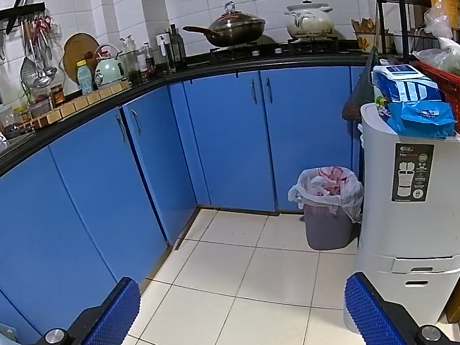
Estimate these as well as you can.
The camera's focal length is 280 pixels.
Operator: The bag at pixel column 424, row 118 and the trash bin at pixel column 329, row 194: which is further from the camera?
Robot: That's the trash bin.
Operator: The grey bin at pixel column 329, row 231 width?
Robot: Around 20.7 centimeters, I'd say.
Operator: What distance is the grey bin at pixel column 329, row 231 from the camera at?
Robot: Around 113.8 centimeters.
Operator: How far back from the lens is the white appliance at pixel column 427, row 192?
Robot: The white appliance at pixel column 427, row 192 sits about 48.7 centimeters away.
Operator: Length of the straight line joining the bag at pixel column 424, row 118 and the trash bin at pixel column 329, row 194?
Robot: It's about 69.7 centimeters.
